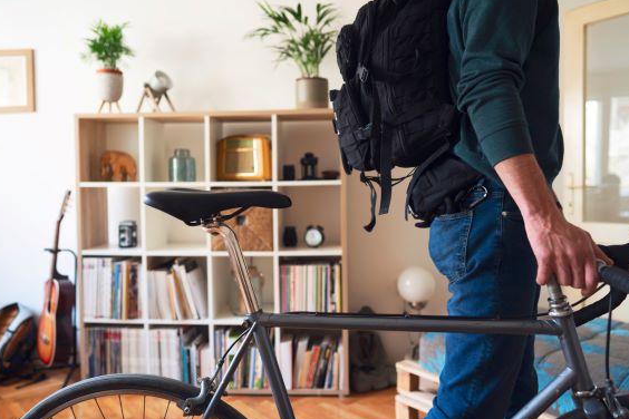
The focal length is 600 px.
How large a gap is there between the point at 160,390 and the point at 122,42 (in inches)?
96.0

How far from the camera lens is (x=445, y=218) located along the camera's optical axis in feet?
3.52

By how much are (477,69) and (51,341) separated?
8.69ft

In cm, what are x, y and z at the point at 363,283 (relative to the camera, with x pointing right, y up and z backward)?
(26, -39, -315)

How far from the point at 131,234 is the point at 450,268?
2.23 meters

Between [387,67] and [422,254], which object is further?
[422,254]

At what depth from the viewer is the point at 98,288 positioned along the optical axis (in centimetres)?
283

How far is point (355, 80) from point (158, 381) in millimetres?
646

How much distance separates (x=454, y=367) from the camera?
1.05 m

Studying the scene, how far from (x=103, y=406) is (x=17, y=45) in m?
1.97

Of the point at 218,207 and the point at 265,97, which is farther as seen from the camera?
the point at 265,97

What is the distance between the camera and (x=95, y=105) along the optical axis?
3193 millimetres

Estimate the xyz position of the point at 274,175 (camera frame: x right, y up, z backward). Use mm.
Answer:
(-184, 157, -2767)

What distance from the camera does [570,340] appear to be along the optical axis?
37.3 inches

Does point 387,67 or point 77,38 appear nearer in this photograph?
point 387,67

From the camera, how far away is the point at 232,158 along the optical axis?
2.88m

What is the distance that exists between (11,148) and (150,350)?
1.40 meters

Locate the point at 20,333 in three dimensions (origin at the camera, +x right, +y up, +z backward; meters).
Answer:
(-1.48, -0.63, -2.96)

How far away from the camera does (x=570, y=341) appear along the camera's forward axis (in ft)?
3.11

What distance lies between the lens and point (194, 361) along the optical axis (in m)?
2.78

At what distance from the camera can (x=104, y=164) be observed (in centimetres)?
296
